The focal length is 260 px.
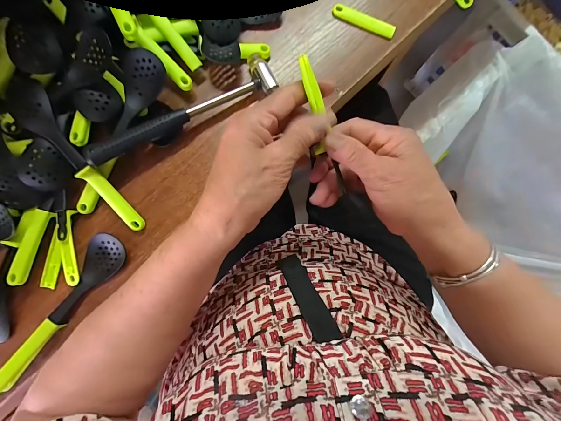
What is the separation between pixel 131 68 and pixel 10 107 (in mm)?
119

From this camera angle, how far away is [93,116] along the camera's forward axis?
0.866 feet

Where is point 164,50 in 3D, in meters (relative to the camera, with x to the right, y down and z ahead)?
(-0.122, -0.168, 0.278)

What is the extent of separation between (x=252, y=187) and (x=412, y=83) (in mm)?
1089

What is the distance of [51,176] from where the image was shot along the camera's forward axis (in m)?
0.263

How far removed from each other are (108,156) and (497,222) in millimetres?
1040

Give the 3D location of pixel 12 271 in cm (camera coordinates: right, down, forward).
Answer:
(-26.4, 6.0, 25.9)

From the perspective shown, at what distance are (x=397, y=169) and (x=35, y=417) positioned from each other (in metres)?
0.333

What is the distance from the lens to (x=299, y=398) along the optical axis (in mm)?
166

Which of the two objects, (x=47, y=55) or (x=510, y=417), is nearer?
(x=510, y=417)

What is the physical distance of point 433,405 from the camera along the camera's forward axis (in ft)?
0.525

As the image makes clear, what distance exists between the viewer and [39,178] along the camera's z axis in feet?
0.848

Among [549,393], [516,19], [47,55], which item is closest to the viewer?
[549,393]

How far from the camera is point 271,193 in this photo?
0.199 meters

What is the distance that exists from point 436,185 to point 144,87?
292 millimetres

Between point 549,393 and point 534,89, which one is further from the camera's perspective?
point 534,89

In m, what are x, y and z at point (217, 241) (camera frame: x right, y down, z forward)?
(-0.047, 0.023, 0.197)

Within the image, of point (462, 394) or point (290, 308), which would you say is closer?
point (462, 394)

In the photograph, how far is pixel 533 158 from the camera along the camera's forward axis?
2.332 feet

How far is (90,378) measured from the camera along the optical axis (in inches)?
7.76

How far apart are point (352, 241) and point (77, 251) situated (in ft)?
1.119

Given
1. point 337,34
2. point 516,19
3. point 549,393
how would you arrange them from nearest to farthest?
point 549,393 → point 337,34 → point 516,19

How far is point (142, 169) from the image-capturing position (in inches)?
11.48
